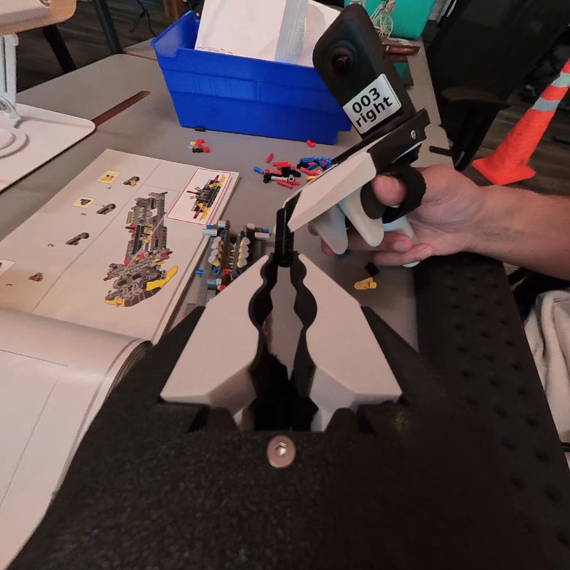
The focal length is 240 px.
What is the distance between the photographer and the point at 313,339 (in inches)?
3.20

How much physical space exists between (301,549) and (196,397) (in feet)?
0.13

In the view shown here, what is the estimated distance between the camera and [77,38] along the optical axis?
8.096 feet

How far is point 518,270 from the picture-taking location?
1.402 ft

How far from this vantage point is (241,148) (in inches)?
15.18

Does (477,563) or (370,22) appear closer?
(477,563)

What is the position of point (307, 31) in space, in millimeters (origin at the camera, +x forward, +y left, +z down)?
(344, -32, -365)

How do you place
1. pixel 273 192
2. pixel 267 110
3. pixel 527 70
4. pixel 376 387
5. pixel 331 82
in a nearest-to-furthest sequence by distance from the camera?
pixel 376 387, pixel 331 82, pixel 273 192, pixel 267 110, pixel 527 70

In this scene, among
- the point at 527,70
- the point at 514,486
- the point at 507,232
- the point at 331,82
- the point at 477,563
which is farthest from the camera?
the point at 527,70

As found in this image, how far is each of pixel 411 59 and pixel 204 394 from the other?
114.8 cm

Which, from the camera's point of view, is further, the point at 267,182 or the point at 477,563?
the point at 267,182

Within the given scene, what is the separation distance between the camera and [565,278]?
280 millimetres

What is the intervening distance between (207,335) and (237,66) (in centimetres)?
40.0

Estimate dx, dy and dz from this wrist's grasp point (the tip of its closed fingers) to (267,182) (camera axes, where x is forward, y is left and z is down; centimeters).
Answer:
(18.9, 2.5, -13.2)

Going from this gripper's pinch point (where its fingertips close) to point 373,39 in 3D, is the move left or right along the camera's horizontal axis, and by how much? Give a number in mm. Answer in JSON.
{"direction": "right", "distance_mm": 65}

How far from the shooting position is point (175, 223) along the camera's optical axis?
0.28 metres

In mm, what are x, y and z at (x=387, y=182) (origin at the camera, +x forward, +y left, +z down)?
(149, -64, -64)

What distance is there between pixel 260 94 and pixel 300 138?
0.295 ft

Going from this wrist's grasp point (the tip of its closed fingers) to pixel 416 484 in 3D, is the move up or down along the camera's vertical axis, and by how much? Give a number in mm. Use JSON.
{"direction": "down", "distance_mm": 52}

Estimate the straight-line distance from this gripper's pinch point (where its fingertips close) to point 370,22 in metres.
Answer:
0.19

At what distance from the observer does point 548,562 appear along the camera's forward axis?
40 millimetres

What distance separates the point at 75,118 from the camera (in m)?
0.38

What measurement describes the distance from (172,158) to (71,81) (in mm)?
330

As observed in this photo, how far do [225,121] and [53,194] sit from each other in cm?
26.3

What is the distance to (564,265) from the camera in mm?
256

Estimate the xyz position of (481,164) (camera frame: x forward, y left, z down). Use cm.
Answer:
(175.8, -144.8, -88.7)
